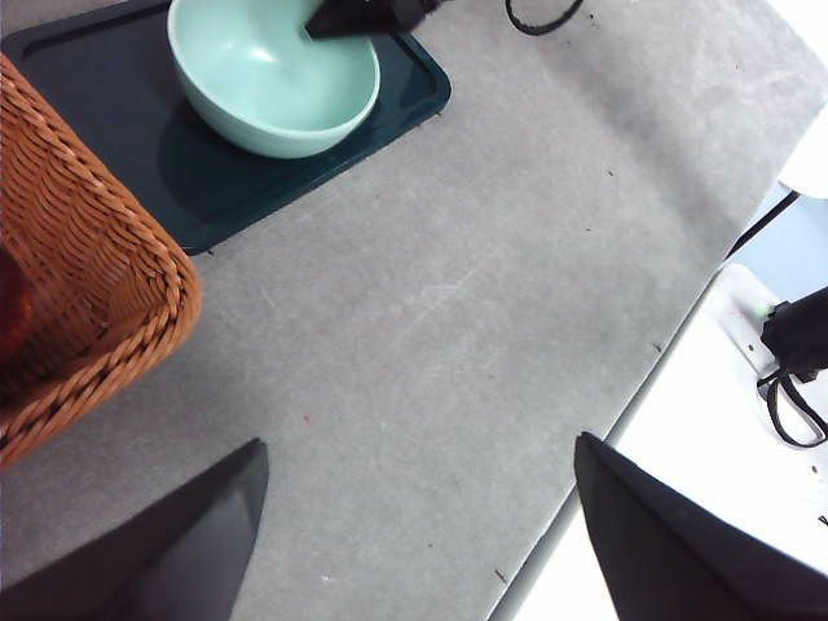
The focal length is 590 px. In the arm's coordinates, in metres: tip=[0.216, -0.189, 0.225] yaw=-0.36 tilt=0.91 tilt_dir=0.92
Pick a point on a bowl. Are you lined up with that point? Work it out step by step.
Bowl: pixel (272, 76)
Going straight down, the gripper lands at: (285, 559)
Error right in the image ≈ -0.044 m
Error up in the image ≈ 0.299 m
Image right, in the arm's axes = (cos(yaw), sin(yaw)) = (cos(-0.36), sin(-0.36)) = (0.936, -0.352)
Image up, in the arm's axes = (-sin(yaw), cos(yaw)) = (0.352, 0.936)
Move = error right × image right + error up × image up = -0.044 × (0.936, -0.352) + 0.299 × (0.352, 0.936) = (0.064, 0.295) m
Target = tip + move = (0.216, -0.189) + (0.064, 0.295) = (0.280, 0.106) m
Length of the move = √(0.064² + 0.295²) = 0.302 m
Lined up (within 0.02 m)? 0.302 ≥ 0.02, so no
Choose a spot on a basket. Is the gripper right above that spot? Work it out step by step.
Basket: pixel (76, 259)
Going straight down, the gripper lands at: (285, 559)
Error right in the image ≈ -0.117 m
Error up in the image ≈ 0.126 m
Image right, in the arm's axes = (cos(yaw), sin(yaw)) = (cos(-0.36), sin(-0.36)) = (0.936, -0.352)
Image up, in the arm's axes = (-sin(yaw), cos(yaw)) = (0.352, 0.936)
Move = error right × image right + error up × image up = -0.117 × (0.936, -0.352) + 0.126 × (0.352, 0.936) = (-0.065, 0.159) m
Target = tip + move = (0.216, -0.189) + (-0.065, 0.159) = (0.151, -0.030) m
Length of the move = √((-0.065)² + 0.159²) = 0.172 m
Lined up (within 0.02 m)? 0.172 ≥ 0.02, so no
